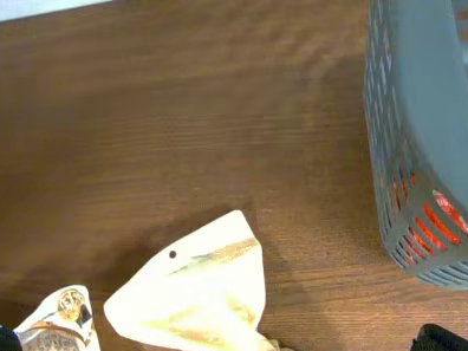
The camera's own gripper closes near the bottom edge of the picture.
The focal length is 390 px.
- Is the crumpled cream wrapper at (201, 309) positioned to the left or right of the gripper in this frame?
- left
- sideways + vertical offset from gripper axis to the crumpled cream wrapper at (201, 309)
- left by 0.022 m, then down by 0.150 m
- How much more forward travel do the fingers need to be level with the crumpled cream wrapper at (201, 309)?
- roughly 0.193 m
